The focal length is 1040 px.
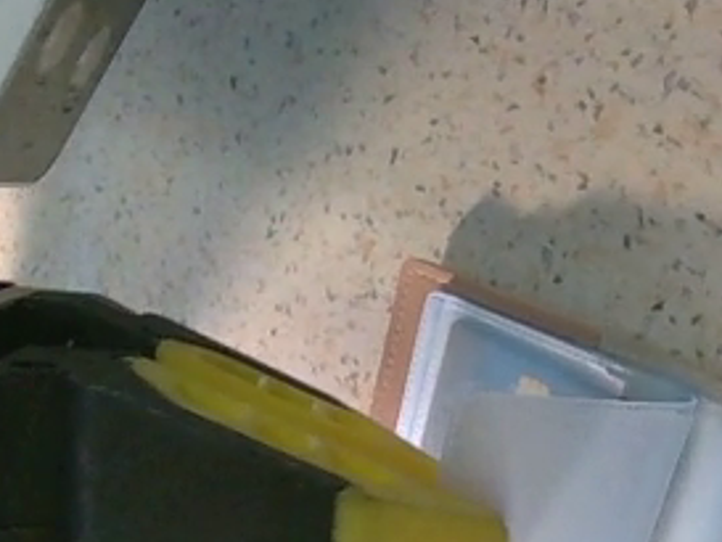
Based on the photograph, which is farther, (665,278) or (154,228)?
(154,228)

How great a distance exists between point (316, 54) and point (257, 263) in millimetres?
60

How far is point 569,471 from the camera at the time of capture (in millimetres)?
171

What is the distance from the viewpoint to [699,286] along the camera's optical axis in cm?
19.8

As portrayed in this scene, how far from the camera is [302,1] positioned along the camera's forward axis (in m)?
0.293

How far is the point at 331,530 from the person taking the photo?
13.0 cm

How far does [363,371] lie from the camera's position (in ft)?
0.886

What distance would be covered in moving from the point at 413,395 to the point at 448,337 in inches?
0.82

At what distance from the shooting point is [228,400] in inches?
5.84

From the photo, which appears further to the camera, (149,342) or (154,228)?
(154,228)

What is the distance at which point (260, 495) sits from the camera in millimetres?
130

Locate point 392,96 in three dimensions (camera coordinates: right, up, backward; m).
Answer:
(0.008, 0.043, -0.266)

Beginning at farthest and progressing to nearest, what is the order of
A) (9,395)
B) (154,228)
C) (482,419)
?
1. (154,228)
2. (482,419)
3. (9,395)

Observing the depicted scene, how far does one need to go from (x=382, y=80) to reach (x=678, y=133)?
8.8 cm

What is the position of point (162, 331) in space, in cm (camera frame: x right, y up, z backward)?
(-3.3, -1.1, -17.8)

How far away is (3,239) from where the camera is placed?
427 millimetres

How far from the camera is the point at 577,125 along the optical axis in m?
0.222

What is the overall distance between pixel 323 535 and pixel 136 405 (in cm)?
2.8

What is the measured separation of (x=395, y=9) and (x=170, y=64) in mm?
101

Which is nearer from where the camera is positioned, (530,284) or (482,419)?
(482,419)

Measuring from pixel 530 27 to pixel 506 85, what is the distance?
0.53 inches

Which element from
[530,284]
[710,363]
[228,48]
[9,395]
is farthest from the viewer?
[228,48]

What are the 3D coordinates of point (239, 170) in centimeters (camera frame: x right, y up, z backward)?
(-3.4, 2.8, -31.3)
